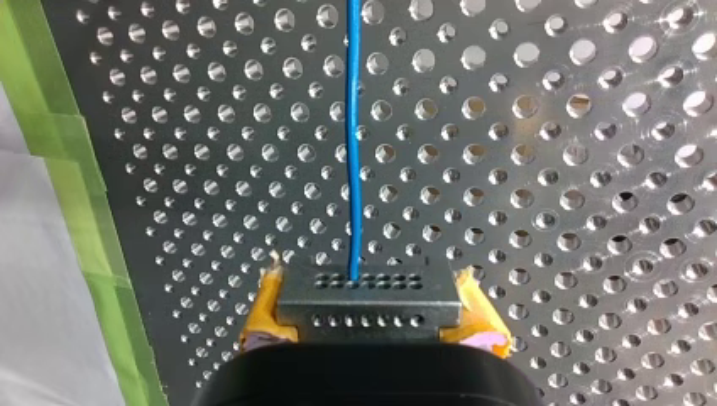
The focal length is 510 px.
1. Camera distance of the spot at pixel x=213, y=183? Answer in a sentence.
I'd say 27.7 centimetres.
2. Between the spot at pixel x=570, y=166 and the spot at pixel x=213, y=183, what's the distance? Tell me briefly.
Just about 17.9 centimetres.
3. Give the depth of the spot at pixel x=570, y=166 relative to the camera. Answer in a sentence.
The camera is 21.0 centimetres from the spot at pixel x=570, y=166.
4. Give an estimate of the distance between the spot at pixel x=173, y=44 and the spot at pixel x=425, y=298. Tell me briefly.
approx 19.2 centimetres
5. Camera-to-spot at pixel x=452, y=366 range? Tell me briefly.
Roughly 8.8 centimetres.
